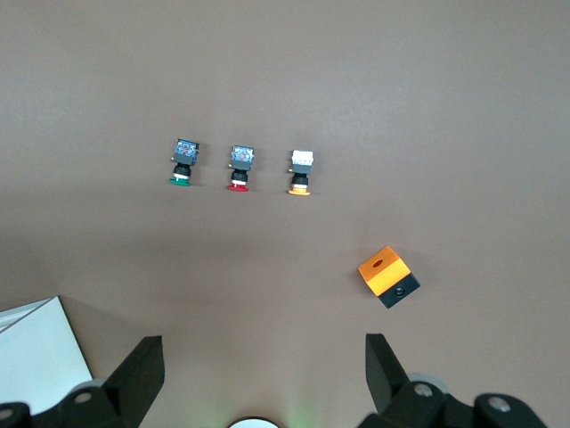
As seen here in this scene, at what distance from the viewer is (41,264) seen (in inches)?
25.79

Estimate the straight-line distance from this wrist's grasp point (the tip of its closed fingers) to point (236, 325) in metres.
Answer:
0.554

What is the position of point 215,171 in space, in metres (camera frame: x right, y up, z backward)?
(-0.130, 0.079, -0.624)

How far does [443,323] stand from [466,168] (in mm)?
309

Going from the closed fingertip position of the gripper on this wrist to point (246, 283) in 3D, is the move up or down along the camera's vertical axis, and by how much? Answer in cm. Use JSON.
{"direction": "down", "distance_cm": 7.1}

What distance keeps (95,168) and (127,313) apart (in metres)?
0.287

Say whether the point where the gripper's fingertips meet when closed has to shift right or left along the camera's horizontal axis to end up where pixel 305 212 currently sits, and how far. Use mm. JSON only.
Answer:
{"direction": "right", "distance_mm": 44}

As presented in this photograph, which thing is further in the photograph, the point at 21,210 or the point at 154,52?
the point at 21,210

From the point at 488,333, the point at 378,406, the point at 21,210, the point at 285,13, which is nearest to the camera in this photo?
the point at 378,406

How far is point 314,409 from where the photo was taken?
730mm

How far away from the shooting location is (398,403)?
0.103 metres

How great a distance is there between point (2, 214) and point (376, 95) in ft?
2.351

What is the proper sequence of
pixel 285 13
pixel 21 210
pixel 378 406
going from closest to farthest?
1. pixel 378 406
2. pixel 285 13
3. pixel 21 210

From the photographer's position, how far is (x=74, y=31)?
22.59 inches

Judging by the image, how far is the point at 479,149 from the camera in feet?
2.024

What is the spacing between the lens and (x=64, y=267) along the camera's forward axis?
2.157ft

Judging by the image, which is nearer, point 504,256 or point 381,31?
point 381,31

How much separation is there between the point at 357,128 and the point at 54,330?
666mm

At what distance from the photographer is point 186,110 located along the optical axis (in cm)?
60.2

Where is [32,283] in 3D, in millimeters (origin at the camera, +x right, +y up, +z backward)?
(-494, -133, -663)

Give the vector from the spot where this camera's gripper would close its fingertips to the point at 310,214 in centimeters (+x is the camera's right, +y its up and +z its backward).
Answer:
(5.4, 6.2, -47.8)

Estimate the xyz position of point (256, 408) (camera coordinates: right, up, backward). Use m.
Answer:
(-0.066, -0.411, -0.728)

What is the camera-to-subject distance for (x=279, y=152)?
617 mm

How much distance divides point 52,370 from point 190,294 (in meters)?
0.264

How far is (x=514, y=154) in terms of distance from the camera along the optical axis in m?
0.618

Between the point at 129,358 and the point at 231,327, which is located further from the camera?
the point at 231,327

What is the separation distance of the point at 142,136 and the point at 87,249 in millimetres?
241
